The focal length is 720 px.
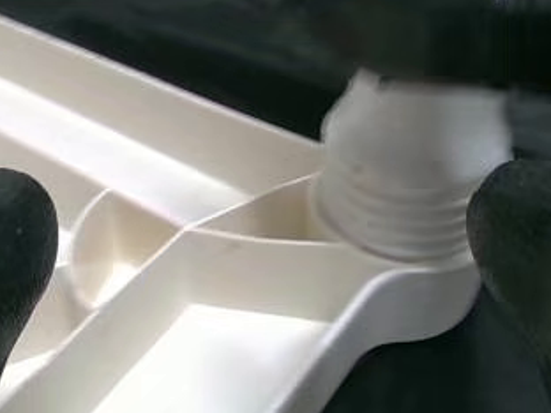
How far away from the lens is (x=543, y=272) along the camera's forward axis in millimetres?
85

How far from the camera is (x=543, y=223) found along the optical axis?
0.09 m

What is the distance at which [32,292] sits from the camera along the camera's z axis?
0.10 m

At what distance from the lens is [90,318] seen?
0.12m

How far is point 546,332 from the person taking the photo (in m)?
0.09

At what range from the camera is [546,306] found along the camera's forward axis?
3.32 inches
